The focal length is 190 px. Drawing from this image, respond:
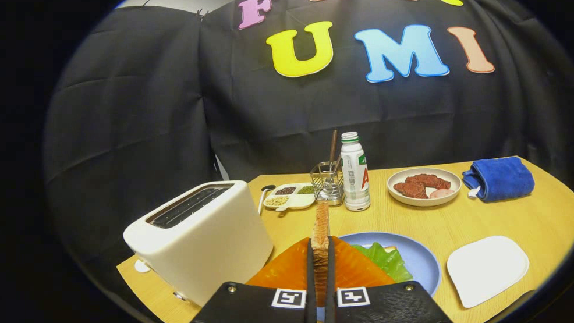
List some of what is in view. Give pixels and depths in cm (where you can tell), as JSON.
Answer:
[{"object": "small divided dish", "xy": [290, 195], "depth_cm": 55.0}, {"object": "white bottle", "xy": [355, 173], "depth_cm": 39.5}, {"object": "blue plate", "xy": [421, 261], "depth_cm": 18.4}, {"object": "folded blue cloth", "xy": [498, 178]}, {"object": "wire holder", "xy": [327, 180]}, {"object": "table", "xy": [523, 220]}]

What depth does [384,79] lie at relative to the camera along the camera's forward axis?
0.620 m

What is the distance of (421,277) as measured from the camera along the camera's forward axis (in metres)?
0.159

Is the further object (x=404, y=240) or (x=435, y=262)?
(x=404, y=240)

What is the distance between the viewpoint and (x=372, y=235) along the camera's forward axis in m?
0.269

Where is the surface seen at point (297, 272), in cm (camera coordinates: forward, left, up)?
(8.9, -0.3, -7.0)

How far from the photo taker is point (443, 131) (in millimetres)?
563

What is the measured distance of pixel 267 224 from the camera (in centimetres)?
43.8

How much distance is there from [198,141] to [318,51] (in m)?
0.797

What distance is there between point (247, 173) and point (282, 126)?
1.159ft

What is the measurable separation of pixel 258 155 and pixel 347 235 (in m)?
0.714

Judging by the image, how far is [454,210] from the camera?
284mm

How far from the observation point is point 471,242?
17.3 cm

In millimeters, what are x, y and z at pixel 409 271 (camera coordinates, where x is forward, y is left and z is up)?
(181, -161, -179)

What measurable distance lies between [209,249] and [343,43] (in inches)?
35.07

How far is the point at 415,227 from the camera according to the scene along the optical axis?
286 millimetres

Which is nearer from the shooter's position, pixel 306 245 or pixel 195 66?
pixel 306 245

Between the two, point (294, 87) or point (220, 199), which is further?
point (294, 87)
